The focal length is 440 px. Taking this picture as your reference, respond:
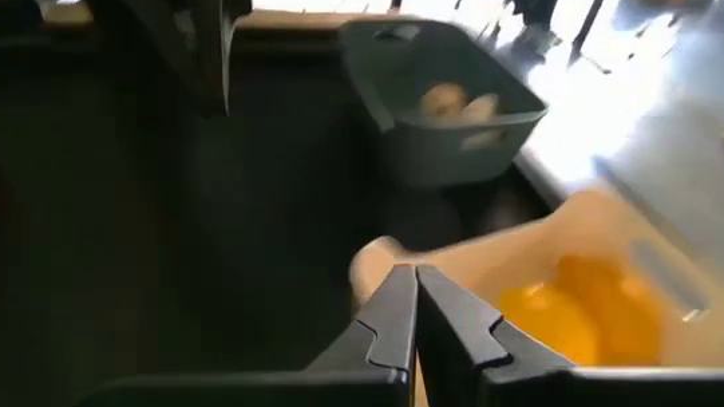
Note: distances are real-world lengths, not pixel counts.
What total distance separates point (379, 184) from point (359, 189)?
0.02 meters

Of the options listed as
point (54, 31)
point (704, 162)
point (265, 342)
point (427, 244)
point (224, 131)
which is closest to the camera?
point (265, 342)

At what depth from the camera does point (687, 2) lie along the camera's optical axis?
12.273ft

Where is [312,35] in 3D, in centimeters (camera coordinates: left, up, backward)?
(6.3, 21.5, -56.0)

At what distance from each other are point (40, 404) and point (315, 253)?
0.18 m

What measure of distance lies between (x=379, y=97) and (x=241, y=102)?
0.15m

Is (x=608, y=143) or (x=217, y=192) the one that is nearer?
(x=217, y=192)

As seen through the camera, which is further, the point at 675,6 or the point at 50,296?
the point at 675,6

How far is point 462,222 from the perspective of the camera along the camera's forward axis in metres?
0.36

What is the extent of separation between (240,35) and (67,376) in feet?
1.40

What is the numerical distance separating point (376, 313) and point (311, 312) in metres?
0.22

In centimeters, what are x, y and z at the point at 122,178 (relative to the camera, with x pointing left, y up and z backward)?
(19.5, 2.0, -36.1)

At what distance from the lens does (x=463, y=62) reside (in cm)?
47.5

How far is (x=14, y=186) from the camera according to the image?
1.121 ft

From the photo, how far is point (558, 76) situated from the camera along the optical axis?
8.415 ft

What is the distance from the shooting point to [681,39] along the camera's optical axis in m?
3.27

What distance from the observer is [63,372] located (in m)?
0.24

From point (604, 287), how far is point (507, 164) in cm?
15.8

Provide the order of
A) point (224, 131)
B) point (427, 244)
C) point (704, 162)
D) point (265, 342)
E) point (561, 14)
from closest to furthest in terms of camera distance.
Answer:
point (265, 342)
point (427, 244)
point (224, 131)
point (704, 162)
point (561, 14)

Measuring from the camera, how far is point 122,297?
28.2 cm

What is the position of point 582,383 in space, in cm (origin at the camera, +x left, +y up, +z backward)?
(-1.8, -1.5, -3.5)

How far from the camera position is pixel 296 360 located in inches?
10.31

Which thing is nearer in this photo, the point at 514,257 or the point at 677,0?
the point at 514,257
